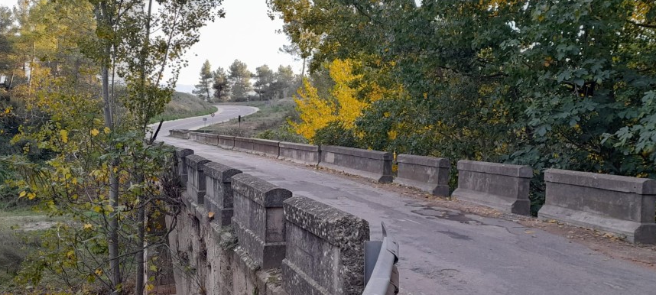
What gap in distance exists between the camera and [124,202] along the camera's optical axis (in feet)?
42.5

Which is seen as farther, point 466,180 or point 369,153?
point 369,153

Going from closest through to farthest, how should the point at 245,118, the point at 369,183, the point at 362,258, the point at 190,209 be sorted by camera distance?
the point at 362,258 → the point at 190,209 → the point at 369,183 → the point at 245,118

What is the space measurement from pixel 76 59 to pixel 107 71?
1482cm

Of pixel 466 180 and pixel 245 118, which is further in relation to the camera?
pixel 245 118

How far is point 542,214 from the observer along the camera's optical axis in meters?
8.74

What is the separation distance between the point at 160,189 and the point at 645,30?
491 inches

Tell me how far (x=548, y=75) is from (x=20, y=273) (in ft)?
35.3

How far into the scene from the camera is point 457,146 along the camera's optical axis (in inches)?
574

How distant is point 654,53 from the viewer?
10.2 metres

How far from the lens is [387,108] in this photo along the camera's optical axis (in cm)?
1625

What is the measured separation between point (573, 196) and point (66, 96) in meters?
9.83

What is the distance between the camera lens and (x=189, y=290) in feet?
40.6

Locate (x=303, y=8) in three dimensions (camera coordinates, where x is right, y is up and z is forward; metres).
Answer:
(-0.85, 4.98, 18.81)

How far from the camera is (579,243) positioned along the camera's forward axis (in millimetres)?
7012

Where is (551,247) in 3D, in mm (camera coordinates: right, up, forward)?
(2933, -1319, 6731)

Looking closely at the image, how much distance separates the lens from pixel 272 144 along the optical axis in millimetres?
25584

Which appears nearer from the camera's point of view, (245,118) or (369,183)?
(369,183)

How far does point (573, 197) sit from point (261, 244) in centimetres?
524

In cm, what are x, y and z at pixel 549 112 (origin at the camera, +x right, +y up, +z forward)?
(414, 65, 960)

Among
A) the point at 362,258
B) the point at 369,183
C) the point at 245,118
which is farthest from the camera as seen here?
the point at 245,118

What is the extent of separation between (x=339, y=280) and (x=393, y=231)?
4.04 m

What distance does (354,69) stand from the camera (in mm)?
19104
